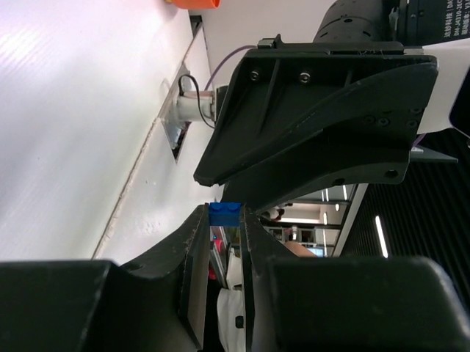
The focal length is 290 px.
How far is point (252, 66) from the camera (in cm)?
17.1
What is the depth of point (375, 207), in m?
4.375
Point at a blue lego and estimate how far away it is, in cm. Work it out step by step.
Position in the image: (224, 214)
Edges: (223, 225), (225, 202)
Apparent size = sqrt((225 - 223)**2 + (225 - 202)**2) = 23 px
Physical size ~ 1.1 cm
Distance = focal length * physical size / apparent size = 290 * 1.1 / 23 = 13.9 cm
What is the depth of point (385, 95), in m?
0.142
